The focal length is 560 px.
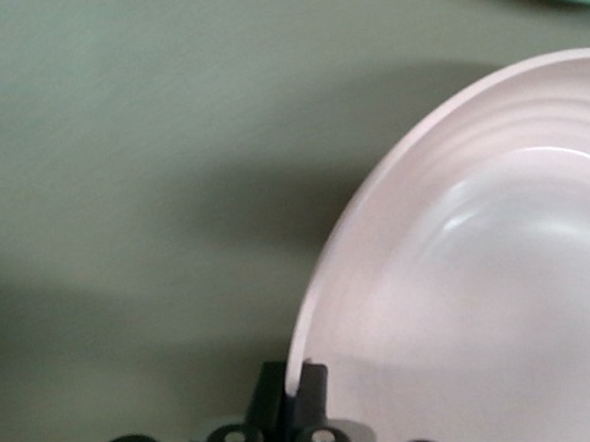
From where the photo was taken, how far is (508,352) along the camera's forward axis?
0.622 ft

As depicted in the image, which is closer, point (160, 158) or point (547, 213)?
point (547, 213)

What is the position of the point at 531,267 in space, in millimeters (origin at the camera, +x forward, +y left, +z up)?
(184, -79, -16)

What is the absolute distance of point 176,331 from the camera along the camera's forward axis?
0.690ft

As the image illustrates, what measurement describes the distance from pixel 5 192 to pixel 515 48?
0.188 m

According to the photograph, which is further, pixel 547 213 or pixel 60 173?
pixel 60 173

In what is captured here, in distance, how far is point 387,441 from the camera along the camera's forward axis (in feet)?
0.582

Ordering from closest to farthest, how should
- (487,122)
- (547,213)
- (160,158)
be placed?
(487,122)
(547,213)
(160,158)

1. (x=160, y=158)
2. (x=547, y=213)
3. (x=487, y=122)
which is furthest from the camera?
(x=160, y=158)

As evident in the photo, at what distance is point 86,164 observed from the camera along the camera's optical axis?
0.202 m

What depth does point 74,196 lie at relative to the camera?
0.203 metres

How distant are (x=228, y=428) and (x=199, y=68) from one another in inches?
4.82

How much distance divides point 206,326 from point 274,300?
2.7 centimetres

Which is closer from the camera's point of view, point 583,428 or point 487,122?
point 487,122

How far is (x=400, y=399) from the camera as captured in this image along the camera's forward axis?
0.591ft

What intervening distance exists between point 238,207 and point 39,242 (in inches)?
2.84

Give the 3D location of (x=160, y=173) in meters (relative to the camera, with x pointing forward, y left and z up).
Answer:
(0.202, 0.048, 0.017)

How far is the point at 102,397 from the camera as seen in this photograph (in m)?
0.214

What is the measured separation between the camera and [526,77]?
0.487 feet

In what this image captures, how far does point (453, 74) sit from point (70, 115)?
136mm

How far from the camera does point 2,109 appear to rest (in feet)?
0.654

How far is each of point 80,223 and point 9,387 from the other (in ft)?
0.221

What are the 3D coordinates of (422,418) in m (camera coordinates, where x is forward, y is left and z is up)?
(0.184, -0.042, -0.065)
